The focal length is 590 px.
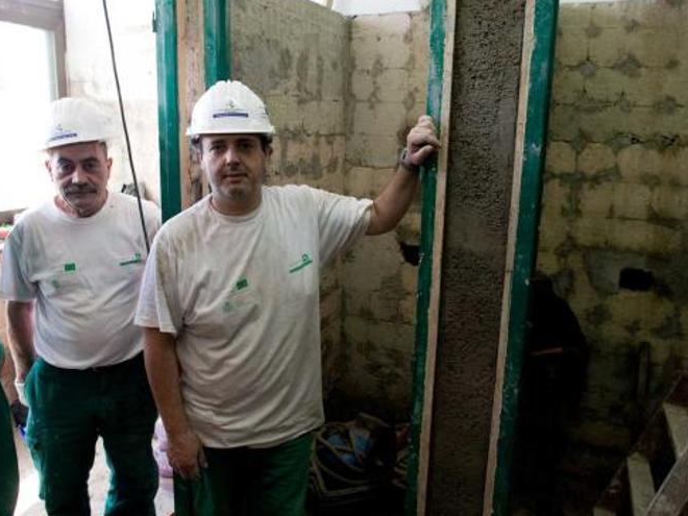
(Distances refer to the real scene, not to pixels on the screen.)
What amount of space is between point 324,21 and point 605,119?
1400mm

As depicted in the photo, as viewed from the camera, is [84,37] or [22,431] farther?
[84,37]

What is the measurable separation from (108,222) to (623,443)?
101 inches

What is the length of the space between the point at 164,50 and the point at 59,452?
4.46 feet

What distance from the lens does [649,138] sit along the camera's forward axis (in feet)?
8.60

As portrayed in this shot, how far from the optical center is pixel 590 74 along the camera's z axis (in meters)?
2.65

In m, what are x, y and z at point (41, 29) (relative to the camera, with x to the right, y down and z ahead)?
(-1.80, -1.35, 3.47)

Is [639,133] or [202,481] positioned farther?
[639,133]

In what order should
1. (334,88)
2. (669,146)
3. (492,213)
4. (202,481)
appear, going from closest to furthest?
(492,213)
(202,481)
(669,146)
(334,88)

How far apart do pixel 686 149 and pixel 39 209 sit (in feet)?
8.54

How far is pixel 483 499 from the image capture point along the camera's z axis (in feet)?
5.05

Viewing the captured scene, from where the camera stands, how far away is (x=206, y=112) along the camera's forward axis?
1540mm

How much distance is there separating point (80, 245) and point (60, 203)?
0.18 meters

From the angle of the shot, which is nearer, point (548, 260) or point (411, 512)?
point (411, 512)

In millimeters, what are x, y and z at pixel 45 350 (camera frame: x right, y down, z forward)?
(-990, 307, 1941)

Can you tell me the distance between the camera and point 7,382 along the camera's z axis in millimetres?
3314

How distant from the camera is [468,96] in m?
1.37

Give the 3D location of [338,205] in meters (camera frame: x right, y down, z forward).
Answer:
(-0.02, -0.15, 1.69)

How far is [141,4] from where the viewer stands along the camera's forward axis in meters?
3.35

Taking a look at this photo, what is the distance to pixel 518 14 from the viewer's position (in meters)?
1.30

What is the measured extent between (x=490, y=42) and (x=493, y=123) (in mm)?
181

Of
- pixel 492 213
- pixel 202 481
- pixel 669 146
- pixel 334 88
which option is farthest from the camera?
pixel 334 88

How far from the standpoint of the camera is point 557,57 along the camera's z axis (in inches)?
106
